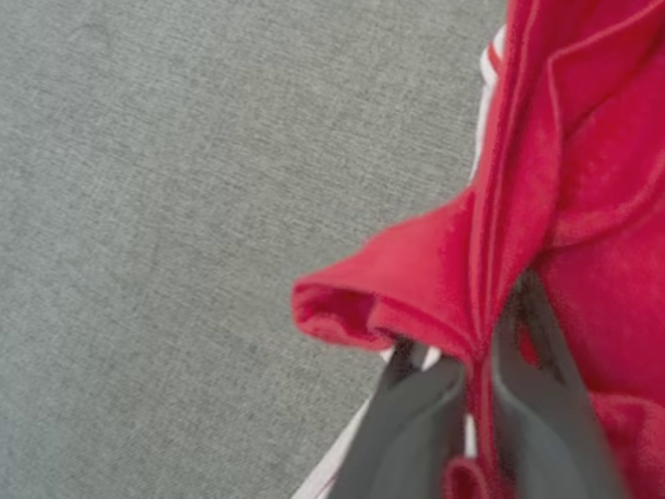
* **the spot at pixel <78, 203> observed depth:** 0.241 m.
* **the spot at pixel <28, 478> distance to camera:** 0.225 m.
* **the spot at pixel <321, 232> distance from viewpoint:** 0.191 m.
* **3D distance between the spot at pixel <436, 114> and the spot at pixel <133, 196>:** 0.100 m.
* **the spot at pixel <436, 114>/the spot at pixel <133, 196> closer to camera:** The spot at pixel <436, 114>.
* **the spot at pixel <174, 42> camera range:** 0.240 m.
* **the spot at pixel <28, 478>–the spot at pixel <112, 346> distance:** 0.048 m.
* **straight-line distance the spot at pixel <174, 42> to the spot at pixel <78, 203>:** 0.060 m.
